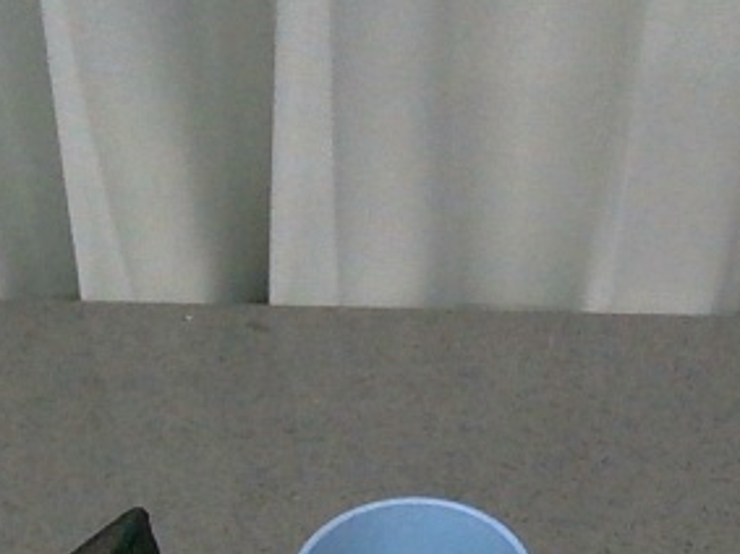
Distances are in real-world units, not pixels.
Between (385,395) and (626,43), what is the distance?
0.792 ft

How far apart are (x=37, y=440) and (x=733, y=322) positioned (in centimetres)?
42.0

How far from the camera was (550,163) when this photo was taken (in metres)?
0.631

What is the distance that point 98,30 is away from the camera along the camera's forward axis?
23.03 inches

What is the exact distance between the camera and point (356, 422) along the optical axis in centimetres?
57.3

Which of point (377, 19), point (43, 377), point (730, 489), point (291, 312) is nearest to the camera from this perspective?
point (730, 489)

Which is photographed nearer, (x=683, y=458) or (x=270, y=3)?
(x=683, y=458)

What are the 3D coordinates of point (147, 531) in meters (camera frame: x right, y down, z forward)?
(-0.021, 0.024, 0.101)

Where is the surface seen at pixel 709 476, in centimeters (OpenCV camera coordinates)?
(17.3, 10.2, 51.3)

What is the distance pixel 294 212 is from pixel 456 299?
0.123 meters

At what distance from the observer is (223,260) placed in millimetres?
690

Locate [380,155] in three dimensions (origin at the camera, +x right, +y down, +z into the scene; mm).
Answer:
(7, -71, 622)

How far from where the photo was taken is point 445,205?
64.6 centimetres

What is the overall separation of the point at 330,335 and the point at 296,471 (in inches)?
5.35

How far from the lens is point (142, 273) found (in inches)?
27.08

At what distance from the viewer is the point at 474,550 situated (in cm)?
35.8

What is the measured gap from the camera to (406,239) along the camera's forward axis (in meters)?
0.655

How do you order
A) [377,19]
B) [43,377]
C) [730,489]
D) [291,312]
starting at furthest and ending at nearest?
[291,312] > [43,377] > [377,19] > [730,489]

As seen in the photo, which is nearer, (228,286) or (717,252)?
(717,252)

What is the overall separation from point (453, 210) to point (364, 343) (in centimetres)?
9.9

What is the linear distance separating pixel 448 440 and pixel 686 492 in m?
0.127

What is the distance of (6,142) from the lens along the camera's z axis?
2.207ft
